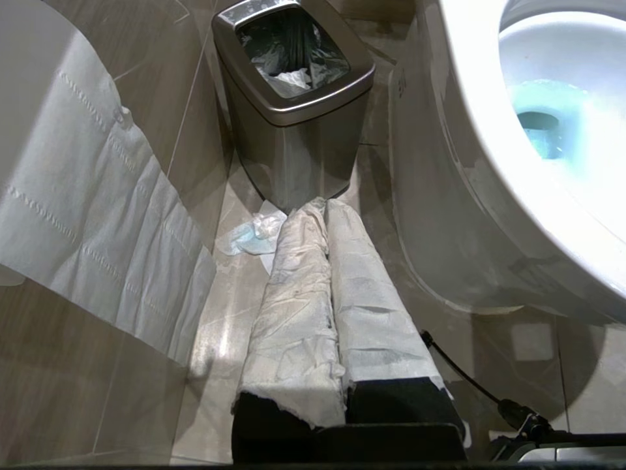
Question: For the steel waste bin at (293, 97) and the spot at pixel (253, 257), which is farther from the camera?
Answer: the spot at pixel (253, 257)

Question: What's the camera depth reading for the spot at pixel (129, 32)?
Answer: 39.3 cm

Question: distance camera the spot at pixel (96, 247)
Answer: 20.0 cm

